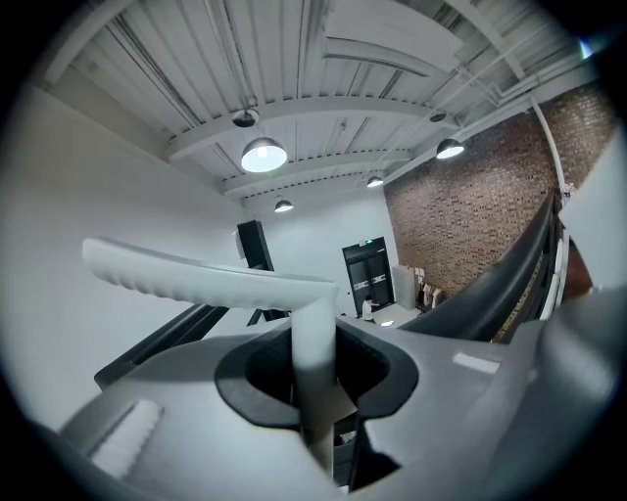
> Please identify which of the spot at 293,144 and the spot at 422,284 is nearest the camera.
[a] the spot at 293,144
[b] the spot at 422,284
[a]
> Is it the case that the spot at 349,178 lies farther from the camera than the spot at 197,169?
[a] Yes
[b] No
[a]
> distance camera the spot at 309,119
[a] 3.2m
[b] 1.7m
[b]
